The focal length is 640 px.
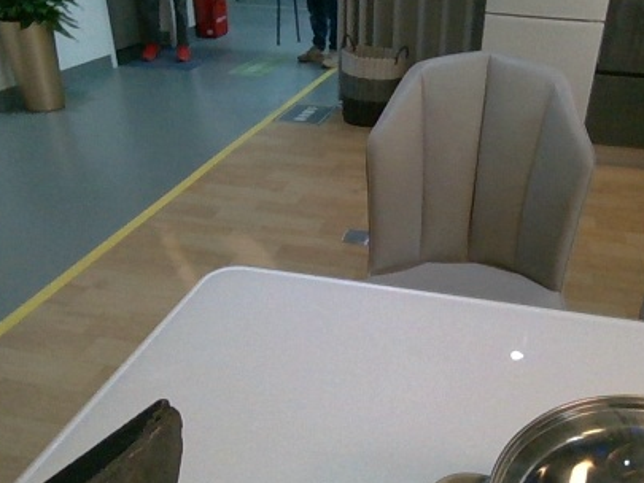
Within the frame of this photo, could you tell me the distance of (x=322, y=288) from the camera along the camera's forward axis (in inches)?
32.97

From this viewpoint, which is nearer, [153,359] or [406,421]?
[406,421]

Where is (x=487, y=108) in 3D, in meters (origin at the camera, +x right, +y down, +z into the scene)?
(0.357, -0.285, 1.365)

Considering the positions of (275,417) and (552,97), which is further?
(552,97)

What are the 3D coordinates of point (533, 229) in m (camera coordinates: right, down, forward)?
(0.472, -0.027, 1.386)

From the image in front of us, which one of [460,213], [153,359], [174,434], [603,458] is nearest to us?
[174,434]

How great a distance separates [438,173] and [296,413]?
2.988 feet

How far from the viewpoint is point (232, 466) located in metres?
0.570

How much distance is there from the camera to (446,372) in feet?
2.230

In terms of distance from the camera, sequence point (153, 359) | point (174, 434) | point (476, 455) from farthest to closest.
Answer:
point (153, 359)
point (476, 455)
point (174, 434)

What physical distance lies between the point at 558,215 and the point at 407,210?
33.5cm

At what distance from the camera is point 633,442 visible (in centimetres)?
40.1

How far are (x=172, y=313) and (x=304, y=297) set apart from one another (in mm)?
164

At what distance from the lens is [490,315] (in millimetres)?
771

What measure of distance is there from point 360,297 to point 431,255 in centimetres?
73.2

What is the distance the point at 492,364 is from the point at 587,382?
0.343 feet

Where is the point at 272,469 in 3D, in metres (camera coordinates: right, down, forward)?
(-0.044, 0.206, 0.564)

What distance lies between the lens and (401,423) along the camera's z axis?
61.4 centimetres

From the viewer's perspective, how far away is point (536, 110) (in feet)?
4.276

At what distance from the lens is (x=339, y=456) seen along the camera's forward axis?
575mm

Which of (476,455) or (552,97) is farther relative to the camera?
(552,97)

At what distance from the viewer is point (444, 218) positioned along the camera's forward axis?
1.474m

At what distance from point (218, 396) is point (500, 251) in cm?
97.7
